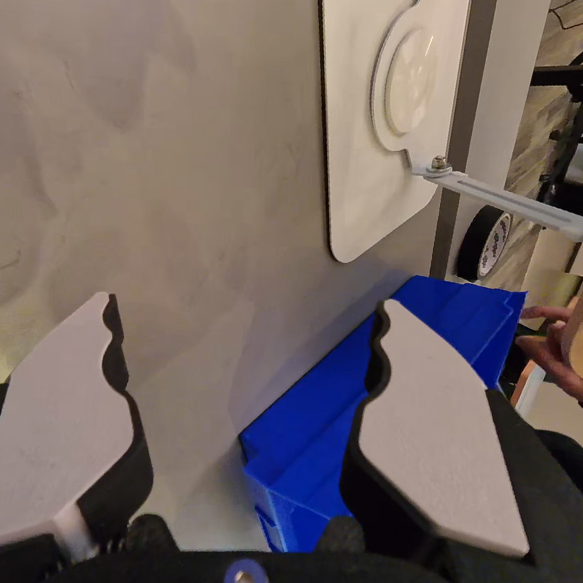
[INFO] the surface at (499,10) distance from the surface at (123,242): 0.39 m
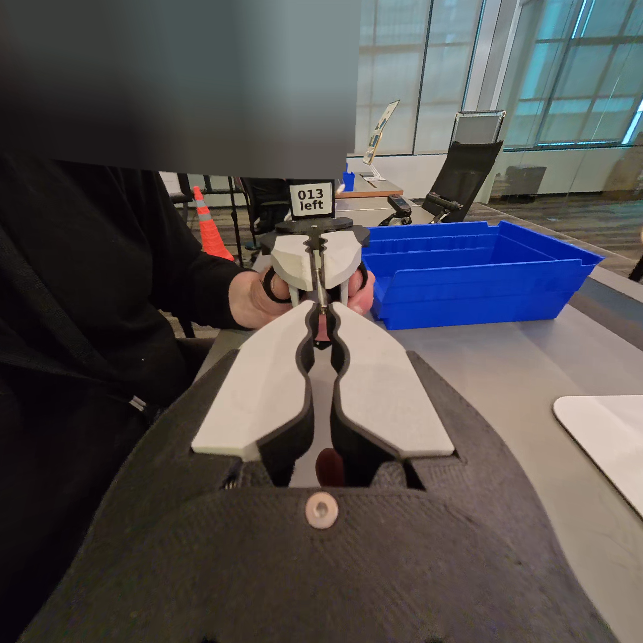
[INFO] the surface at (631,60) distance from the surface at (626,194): 1.86 m
